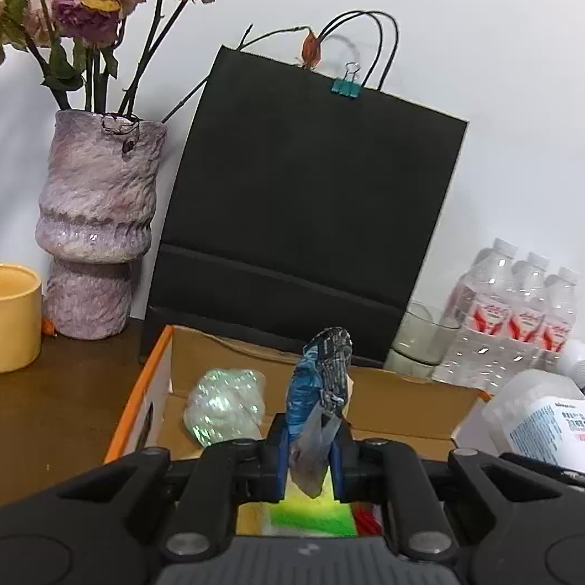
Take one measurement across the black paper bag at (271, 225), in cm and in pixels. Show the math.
True size: about 24.9 cm
Edges: (172, 196), (418, 269)
Size in the image = sqrt((418 - 172)^2 + (269 - 196)^2) = 257 px
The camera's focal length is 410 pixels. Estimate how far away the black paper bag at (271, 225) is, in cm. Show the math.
Depth = focal length * true size / size in the image = 410 * 24.9 / 257 = 39.7 cm
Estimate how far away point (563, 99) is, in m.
0.444
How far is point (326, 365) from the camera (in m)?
0.138
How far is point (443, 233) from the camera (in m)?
0.514
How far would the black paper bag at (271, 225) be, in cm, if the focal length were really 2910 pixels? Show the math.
Depth = focal length * true size / size in the image = 2910 * 24.9 / 257 = 281.9 cm
